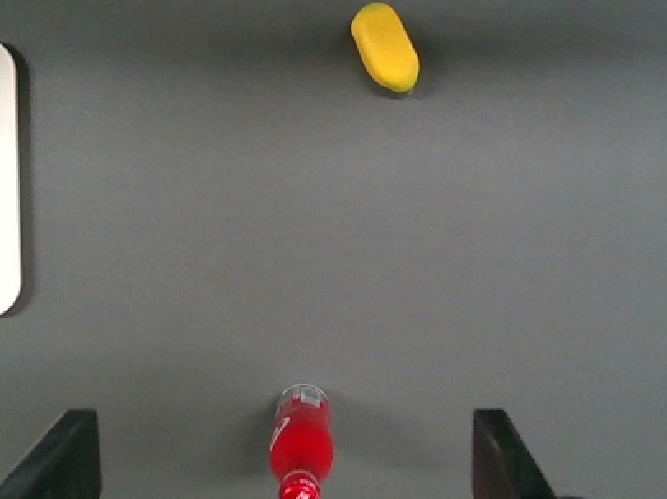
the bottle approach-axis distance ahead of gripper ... 31.5 centimeters.
